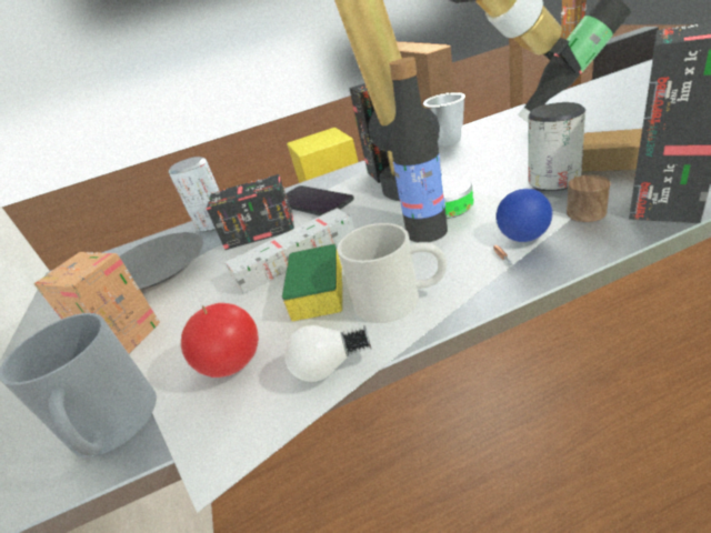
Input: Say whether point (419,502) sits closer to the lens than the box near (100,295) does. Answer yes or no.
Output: no
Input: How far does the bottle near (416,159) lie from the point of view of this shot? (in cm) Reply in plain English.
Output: Along the camera's viewing axis, the bottle near (416,159) is 52.9 centimeters out.
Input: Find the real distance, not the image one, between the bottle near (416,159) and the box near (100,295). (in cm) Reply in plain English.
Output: The actual distance between the bottle near (416,159) and the box near (100,295) is close to 40.8 centimeters.
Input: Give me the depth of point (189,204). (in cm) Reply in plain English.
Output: In camera coordinates, point (189,204) has a depth of 75.8 centimeters.
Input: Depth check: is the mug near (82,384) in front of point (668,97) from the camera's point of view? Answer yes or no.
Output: yes
